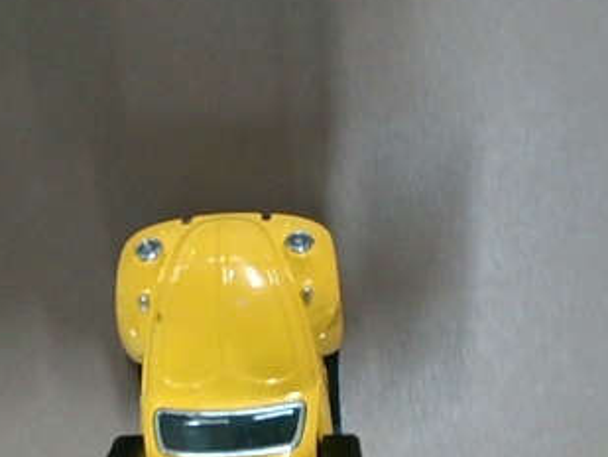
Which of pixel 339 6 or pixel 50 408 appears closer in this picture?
pixel 339 6

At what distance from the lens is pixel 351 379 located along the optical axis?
0.176 metres

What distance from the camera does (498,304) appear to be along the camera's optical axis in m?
0.171

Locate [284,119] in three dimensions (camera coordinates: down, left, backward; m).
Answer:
(-0.023, 0.004, -0.162)

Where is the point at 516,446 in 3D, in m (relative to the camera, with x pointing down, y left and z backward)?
(0.050, -0.049, -0.179)

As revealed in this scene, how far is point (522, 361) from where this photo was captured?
0.571 feet

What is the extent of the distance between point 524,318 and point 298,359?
5.8 cm

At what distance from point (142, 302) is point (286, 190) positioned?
0.039 meters

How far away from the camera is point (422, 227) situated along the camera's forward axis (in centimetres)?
16.6

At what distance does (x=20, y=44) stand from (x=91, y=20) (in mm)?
16

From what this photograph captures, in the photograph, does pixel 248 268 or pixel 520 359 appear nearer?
pixel 248 268

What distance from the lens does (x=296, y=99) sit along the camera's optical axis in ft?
0.526

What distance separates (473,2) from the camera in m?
0.155

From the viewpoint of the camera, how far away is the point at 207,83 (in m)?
0.160

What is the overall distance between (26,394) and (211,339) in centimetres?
6.2

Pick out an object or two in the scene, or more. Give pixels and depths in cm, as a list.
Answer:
- yellow beetle car [229, 450]: 13.9 cm

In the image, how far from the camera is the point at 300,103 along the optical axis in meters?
0.161
